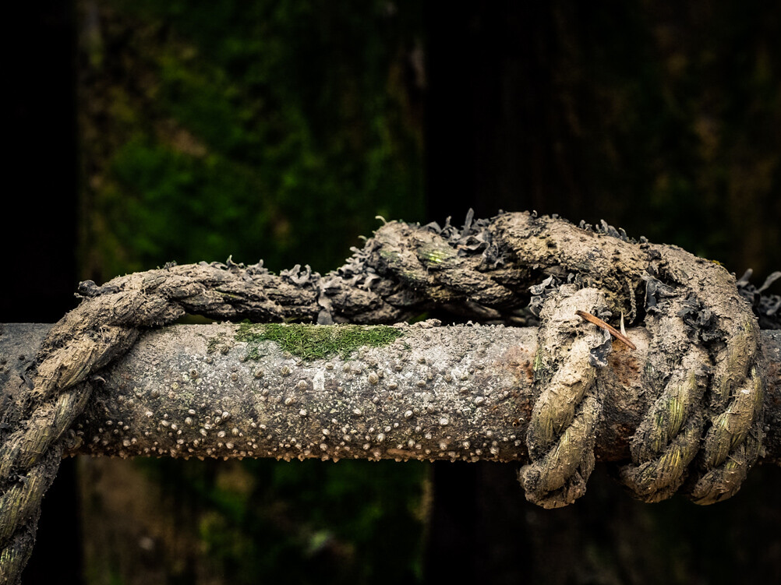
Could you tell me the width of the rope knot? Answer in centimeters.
Roughly 9.8 centimeters
